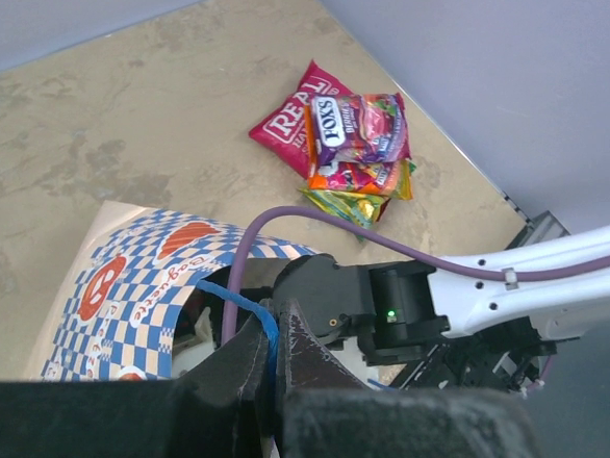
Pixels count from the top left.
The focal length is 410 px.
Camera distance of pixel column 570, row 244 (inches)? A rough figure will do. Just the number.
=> 11
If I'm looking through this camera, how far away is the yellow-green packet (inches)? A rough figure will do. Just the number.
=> 24
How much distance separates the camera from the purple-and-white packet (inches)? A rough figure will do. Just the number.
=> 24
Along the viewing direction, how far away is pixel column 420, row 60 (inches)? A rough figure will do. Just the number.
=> 32
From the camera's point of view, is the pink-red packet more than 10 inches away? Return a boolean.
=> True
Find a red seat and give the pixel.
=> Can't see any red seat.
